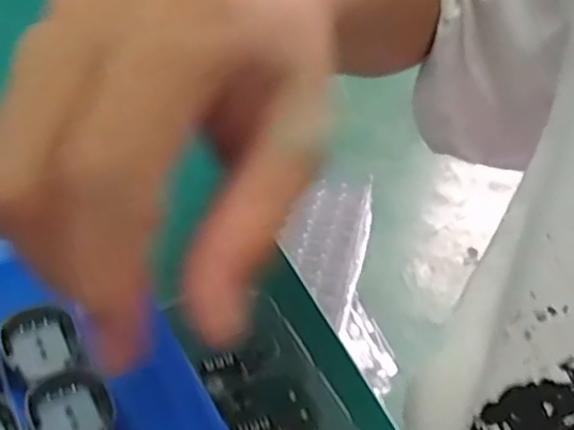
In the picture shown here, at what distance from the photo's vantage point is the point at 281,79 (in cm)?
15.8

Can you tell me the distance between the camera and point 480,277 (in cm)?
29.7

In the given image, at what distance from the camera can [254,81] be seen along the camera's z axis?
0.15 m

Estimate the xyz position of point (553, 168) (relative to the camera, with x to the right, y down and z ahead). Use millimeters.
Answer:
(96, -17, 265)

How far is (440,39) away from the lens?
35.3cm

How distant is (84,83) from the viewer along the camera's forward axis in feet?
0.42

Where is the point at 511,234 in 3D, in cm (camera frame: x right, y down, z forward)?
(8.8, 0.8, 28.7)

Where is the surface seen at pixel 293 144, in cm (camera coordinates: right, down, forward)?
(0.1, -1.6, 16.2)

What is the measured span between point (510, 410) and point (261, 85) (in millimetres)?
163

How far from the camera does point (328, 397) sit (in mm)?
227

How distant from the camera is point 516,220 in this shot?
0.940ft

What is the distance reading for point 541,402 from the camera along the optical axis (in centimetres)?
24.6

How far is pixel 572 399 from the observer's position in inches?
9.46
